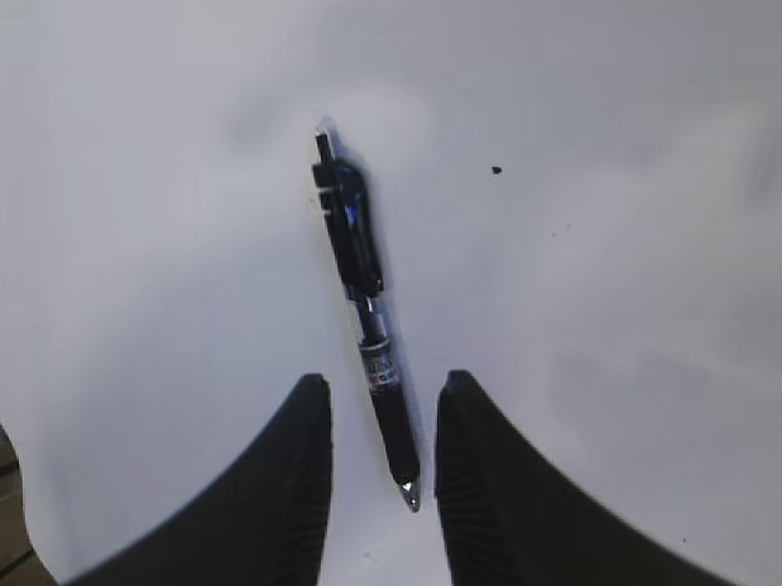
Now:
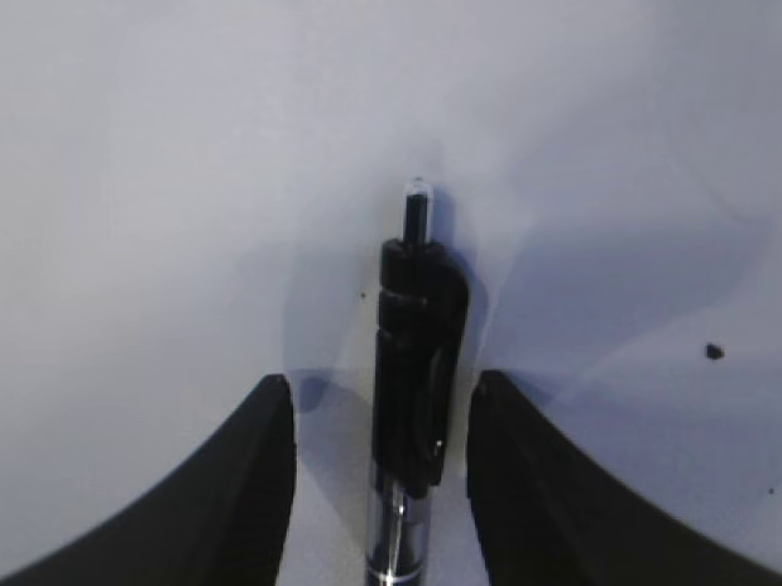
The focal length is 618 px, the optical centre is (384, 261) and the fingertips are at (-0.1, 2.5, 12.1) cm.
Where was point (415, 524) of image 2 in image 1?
[377, 313]
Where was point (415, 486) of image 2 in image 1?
[369, 291]
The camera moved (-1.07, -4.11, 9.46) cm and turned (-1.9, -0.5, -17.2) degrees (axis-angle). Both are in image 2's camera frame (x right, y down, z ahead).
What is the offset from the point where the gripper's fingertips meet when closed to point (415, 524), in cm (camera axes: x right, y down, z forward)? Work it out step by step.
Match in image 1: (377, 313)
Lens distortion: small
With the camera's turn undone = (377, 313) rotated by (1.9, 0.5, 17.2) degrees = (370, 289)
Disparity in y = 289 − 524 = -235 px
Pixels from centre = 289 − 261 = 28 px
Depth = (focal length × move down − pixels from centre × move ahead) / disparity = (618 × (-4.11) − 28 × 9.46) / (-235) = (-2539.98 − 264.88) / (-235) = -2804.86 / (-235) = 11.9 cm
Right of the camera = (x − centre x) × depth / focal length = (415 − 384) × 11.9 / 618 = 0.6 cm
Down from the camera = (y − centre y) × depth / focal length = (524 − 261) × 11.9 / 618 = 5.1 cm
Offset = (right, down, depth) − fingertips = (0.6, 5.1, 11.9) − (-0.1, 2.5, 12.1) = (0.7, 2.6, -0.2) cm
Is that point where the fingertips would close? no
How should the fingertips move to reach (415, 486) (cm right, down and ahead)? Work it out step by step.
Match in image 1: (369, 291)
Lens distortion: small
With the camera's turn undone = (369, 291) rotated by (1.9, 0.5, 17.2) degrees = (369, 266)
Disparity in y = 266 − 486 = -220 px
Pixels from centre = 266 − 261 = 5 px
Depth = (focal length × move down − pixels from centre × move ahead) / disparity = (618 × (-4.11) − 5 × 9.46) / (-220) = (-2539.98 − 47.3) / (-220) = -2587.28 / (-220) = 11.8 cm
Right of the camera = (x − centre x) × depth / focal length = (415 − 384) × 11.8 / 618 = 0.6 cm
Down from the camera = (y − centre y) × depth / focal length = (486 − 261) × 11.8 / 618 = 4.3 cm
Offset = (right, down, depth) − fingertips = (0.6, 4.3, 11.8) − (-0.1, 2.5, 12.1) = (0.7, 1.8, -0.3) cm
Is that point where the fingertips would close? maybe
